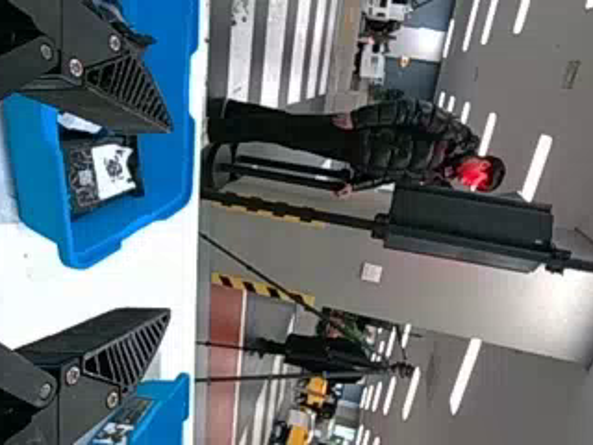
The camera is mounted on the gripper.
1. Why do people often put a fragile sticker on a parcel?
It asks the people handling the parcel to be careful because the contents could break.
2. Can you tell how far the point at column 362, row 143 is from the camera? No need to be exact.
Measured from the camera, the point at column 362, row 143 is 2.3 metres away.
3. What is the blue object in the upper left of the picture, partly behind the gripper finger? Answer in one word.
Bin
4. Work out how far the point at pixel column 104, row 175 is from the camera's viewpoint. No need to be exact.
The image puts the point at pixel column 104, row 175 at a depth of 0.4 metres.
5. What's the distance to the point at column 428, row 26 from the camera position? No need to be exact.
The depth of the point at column 428, row 26 is 7.0 metres.
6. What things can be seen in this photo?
There are black gripper fingers, blue bins with items in them, a white surface, a person in dark clothes, black stands, ceiling lights and some machinery in the background.
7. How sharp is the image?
The image is rather soft and low in detail, especially in the background.
8. camera to the point at column 545, row 219 distance pls
No need to be exact.
The point at column 545, row 219 is at a depth of 1.7 metres.
